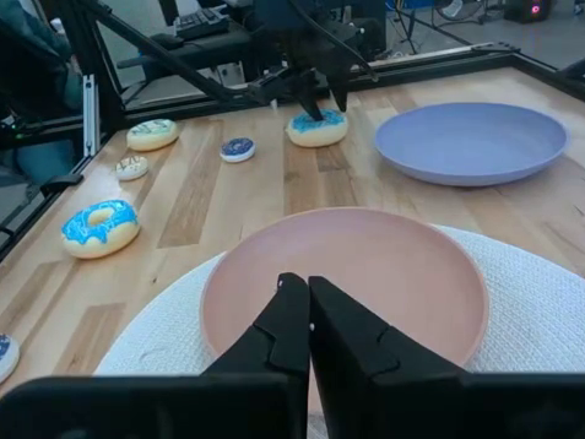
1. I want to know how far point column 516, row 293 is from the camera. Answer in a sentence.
I'd estimate 29.0 cm.
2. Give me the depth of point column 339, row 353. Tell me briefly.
7.4 cm from the camera.
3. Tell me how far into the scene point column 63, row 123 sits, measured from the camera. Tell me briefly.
About 72.7 cm from the camera.
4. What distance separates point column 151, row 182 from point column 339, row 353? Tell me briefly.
Best guess: 50.3 cm.
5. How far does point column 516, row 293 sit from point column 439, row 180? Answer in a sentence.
They're about 15.0 cm apart.
